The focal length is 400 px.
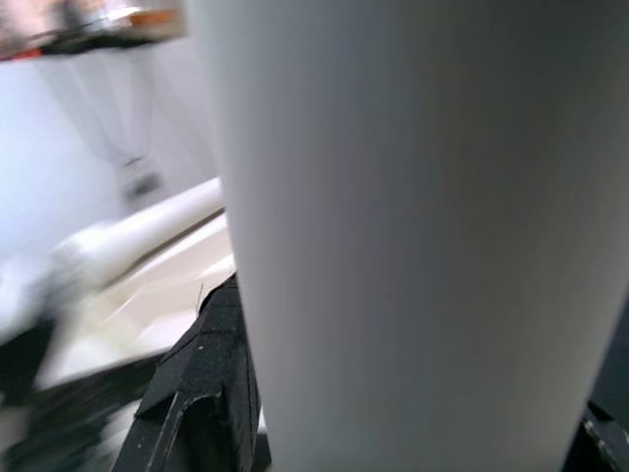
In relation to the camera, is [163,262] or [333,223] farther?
[163,262]

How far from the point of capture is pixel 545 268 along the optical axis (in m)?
0.049

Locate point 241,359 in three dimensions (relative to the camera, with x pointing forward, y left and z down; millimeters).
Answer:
(69, 13, 22)

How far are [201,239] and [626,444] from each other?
0.407m

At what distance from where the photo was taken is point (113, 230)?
43.4cm

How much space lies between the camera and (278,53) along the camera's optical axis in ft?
0.146

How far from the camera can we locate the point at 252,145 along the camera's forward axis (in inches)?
2.03

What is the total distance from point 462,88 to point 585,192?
0.065 ft

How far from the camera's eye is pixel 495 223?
46 mm

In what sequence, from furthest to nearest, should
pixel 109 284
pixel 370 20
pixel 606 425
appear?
pixel 109 284 → pixel 606 425 → pixel 370 20

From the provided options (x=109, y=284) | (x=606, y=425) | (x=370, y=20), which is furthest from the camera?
(x=109, y=284)

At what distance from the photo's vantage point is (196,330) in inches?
2.81

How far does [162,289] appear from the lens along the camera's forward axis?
1.194 ft

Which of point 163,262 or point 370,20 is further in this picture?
point 163,262

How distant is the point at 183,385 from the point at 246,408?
0.014 meters

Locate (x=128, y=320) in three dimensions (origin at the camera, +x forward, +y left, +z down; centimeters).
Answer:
(33.0, 15.5, 7.4)

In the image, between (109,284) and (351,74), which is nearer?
(351,74)

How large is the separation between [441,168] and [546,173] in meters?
0.012

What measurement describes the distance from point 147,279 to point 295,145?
36.5 cm

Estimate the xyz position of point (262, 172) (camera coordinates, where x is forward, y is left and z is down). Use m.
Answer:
(0.052, 0.007, -0.008)

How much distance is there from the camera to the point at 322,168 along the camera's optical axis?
0.048 metres

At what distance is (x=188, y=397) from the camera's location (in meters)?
0.061
